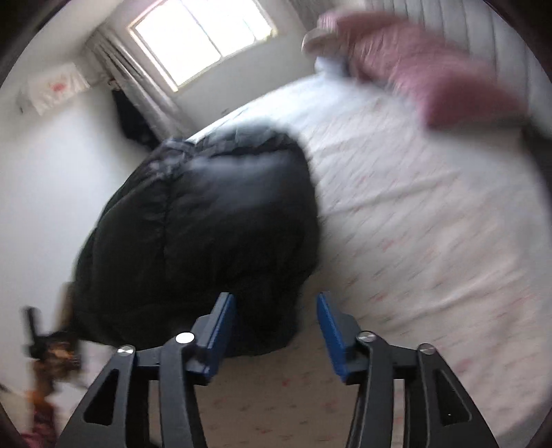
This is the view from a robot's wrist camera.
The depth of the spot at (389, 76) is 19 inches.
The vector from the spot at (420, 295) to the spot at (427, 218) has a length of 5 inches.
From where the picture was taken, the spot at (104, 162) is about 61 inches away.
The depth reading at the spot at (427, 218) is 10 inches.
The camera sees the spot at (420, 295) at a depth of 8 inches.
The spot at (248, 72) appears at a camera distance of 73 inches.
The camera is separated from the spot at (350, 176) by 15 inches.
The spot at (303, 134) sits 23 inches from the camera.
